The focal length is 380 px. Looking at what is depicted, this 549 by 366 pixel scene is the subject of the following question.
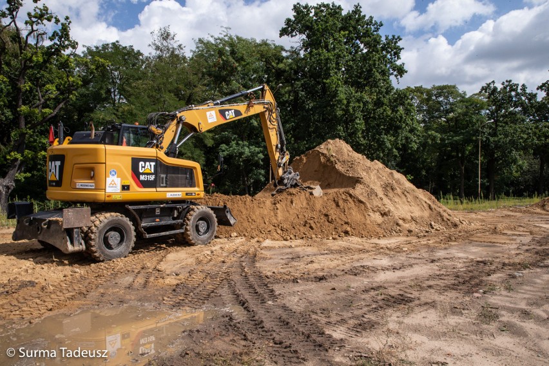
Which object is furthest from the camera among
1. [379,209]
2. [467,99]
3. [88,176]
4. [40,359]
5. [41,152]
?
[467,99]

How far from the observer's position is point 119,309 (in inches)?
198

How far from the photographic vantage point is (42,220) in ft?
24.1

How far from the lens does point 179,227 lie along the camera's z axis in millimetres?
9055

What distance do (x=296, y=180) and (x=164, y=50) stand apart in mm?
19052

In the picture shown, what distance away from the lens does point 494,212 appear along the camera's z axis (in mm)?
18750

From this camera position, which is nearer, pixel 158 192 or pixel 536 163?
pixel 158 192

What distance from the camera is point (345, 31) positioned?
2280 centimetres

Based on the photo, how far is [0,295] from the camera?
546 cm

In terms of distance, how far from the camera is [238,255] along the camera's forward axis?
8.30m

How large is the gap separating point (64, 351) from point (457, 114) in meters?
36.2

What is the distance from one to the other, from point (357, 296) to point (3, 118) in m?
22.7

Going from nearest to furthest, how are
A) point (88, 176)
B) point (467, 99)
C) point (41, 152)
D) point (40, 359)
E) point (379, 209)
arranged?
point (40, 359) < point (88, 176) < point (379, 209) < point (41, 152) < point (467, 99)

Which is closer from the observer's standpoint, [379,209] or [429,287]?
[429,287]

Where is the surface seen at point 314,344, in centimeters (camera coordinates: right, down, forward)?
(41, 166, 394)

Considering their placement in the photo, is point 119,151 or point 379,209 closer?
point 119,151

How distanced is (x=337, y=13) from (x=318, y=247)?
18655 millimetres

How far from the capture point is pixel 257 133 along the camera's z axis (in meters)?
23.4

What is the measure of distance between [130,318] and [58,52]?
19.7 m

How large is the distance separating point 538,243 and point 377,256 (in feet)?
16.7

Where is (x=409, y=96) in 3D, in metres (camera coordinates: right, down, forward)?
(8.26, -5.30, 23.39)

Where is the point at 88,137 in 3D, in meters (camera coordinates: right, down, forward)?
(-3.90, -0.95, 8.02)

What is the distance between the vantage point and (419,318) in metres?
4.67
